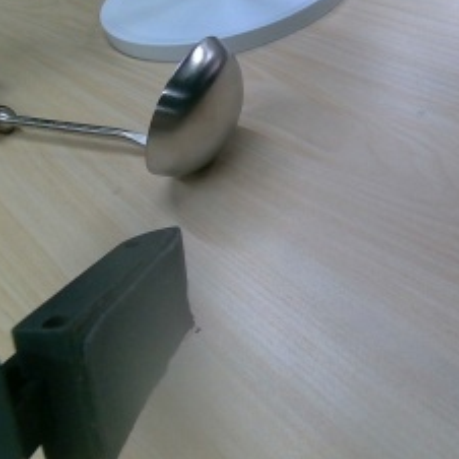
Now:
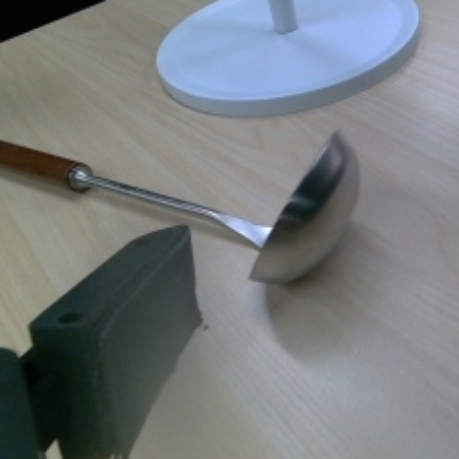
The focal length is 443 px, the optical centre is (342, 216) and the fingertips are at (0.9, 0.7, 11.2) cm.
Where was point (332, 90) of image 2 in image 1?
[268, 29]
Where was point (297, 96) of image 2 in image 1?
[235, 37]
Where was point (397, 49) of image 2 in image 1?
out of view
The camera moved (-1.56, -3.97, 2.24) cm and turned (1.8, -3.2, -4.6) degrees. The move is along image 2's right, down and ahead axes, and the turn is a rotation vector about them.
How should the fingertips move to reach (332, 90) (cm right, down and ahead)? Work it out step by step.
Same point in image 1: (268, 29)
Lens distortion: small
Without the rotation = (268, 29) rotated by (-1.8, 3.2, 4.6) degrees = (308, 42)
Shift in y = 42 - 90 = -48 px
Pixels from centre = 42 - 216 = -174 px
Depth = (focal length * move down - pixels from centre * move ahead) / shift = (443 * (-3.97) - (-174) * 2.24) / (-48) = (-1758.71 - (-389.76)) / (-48) = -1368.95 / (-48) = 28.5 cm
Right of the camera = (x - centre x) * depth / focal length = (332 - 342) * 28.5 / 443 = -0.6 cm
Down from the camera = (y - centre y) * depth / focal length = (90 - 216) * 28.5 / 443 = -8.1 cm
From the fingertips = (right, down, depth) - fingertips = (-0.6, -8.1, 28.5) - (0.9, 0.7, 11.2) = (-1.5, -8.8, 17.3) cm
Between the fingers? no
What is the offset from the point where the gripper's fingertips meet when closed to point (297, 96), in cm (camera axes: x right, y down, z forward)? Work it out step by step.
Same point in image 1: (235, 37)
Lens distortion: small
Without the rotation = (235, 37) rotated by (-1.8, 3.2, 4.6) degrees = (276, 48)
Shift in y = 48 - 96 = -48 px
Pixels from centre = 48 - 216 = -168 px
Depth = (focal length * move down - pixels from centre * move ahead) / shift = (443 * (-3.97) - (-168) * 2.24) / (-48) = (-1758.71 - (-376.32)) / (-48) = -1382.39 / (-48) = 28.8 cm
Right of the camera = (x - centre x) * depth / focal length = (297 - 342) * 28.8 / 443 = -2.9 cm
Down from the camera = (y - centre y) * depth / focal length = (96 - 216) * 28.8 / 443 = -7.8 cm
From the fingertips = (right, down, depth) - fingertips = (-2.9, -7.8, 28.8) - (0.9, 0.7, 11.2) = (-3.8, -8.5, 17.6) cm
Between the fingers? no
